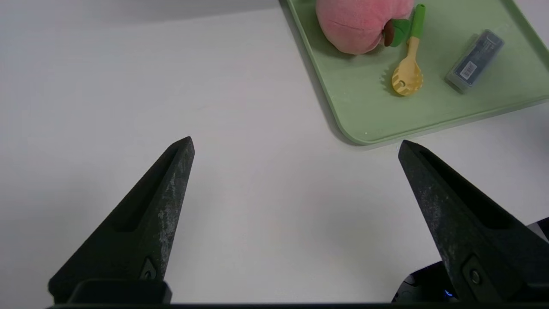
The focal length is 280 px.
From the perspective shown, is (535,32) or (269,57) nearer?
(269,57)

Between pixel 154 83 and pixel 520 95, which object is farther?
pixel 520 95

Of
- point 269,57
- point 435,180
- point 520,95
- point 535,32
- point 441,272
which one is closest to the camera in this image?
point 435,180

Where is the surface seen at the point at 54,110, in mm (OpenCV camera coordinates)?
(-228, -47, 284)

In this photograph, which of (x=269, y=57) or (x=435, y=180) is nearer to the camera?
(x=435, y=180)

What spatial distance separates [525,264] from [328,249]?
22.4 cm

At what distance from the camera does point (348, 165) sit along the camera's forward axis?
12.44 inches

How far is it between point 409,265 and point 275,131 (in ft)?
0.666

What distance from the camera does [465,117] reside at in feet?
1.159

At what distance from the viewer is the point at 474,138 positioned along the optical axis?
1.169 feet

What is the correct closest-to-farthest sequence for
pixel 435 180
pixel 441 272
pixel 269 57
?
pixel 435 180, pixel 441 272, pixel 269 57

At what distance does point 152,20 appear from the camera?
1.112ft

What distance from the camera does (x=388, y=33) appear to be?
31.7 cm

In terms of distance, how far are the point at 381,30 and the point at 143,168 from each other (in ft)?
1.009

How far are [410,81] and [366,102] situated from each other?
69mm

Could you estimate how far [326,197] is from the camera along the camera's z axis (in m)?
0.299

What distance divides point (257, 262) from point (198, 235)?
0.063 metres

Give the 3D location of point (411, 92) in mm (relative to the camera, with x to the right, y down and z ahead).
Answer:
(177, -82, 352)

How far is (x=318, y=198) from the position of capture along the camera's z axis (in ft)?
0.975

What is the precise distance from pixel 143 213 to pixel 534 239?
0.109 metres

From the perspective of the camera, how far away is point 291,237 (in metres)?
0.279

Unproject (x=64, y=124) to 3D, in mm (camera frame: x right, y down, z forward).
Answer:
(-215, -32, 281)

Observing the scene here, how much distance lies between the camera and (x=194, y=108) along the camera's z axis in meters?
0.309
